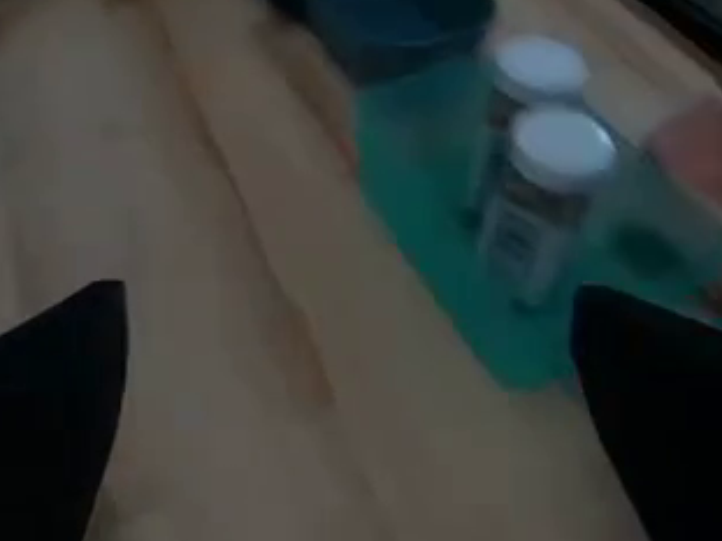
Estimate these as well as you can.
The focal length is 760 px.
<question>If an object sitting exactly at the photo's centre swapped places with the white-lidded jar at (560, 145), which way would that object move, right or left?</question>
<answer>Right</answer>
<question>Suppose I mirror this picture across its vertical axis. Would the white-lidded jar then appear on the left or right?</question>
<answer>Left</answer>
